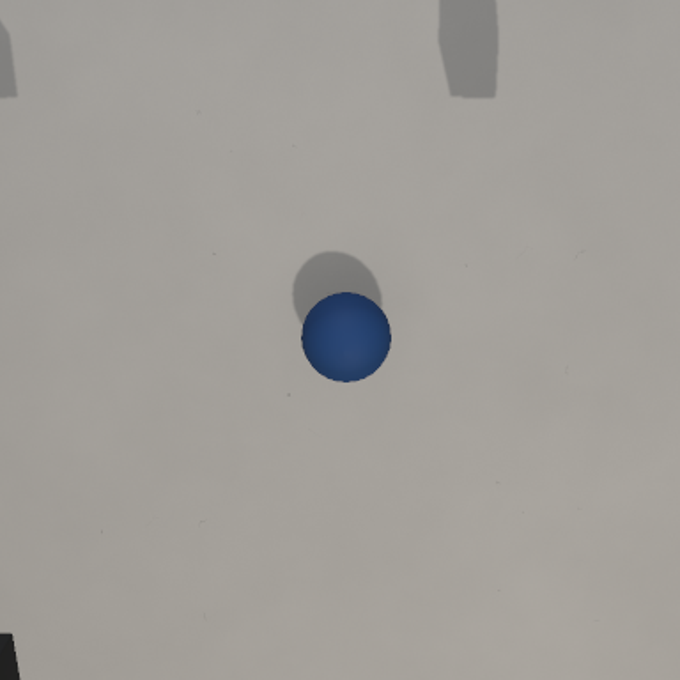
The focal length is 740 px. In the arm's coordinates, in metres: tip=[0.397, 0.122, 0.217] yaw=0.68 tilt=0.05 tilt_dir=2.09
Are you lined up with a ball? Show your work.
Ball: at (346, 337)
Spot straight below the gripper: (352, 380)
Error right in the image ≈ -0.002 m
Error up in the image ≈ 0.015 m
Image right, in the arm's axes = (cos(yaw), sin(yaw)) = (cos(0.68), sin(0.68)) = (0.778, 0.629)
Image up, in the arm's axes = (-sin(yaw), cos(yaw)) = (-0.629, 0.778)
Move = error right × image right + error up × image up = -0.002 × (0.778, 0.629) + 0.015 × (-0.629, 0.778) = (-0.011, 0.010) m
Goal = tip + move = (0.397, 0.122) + (-0.011, 0.010) = (0.386, 0.132) m
Length of the move = √((-0.011)² + 0.010²) = 0.015 m
Lined up (within 0.02 m)? 0.015 < 0.02, so yes
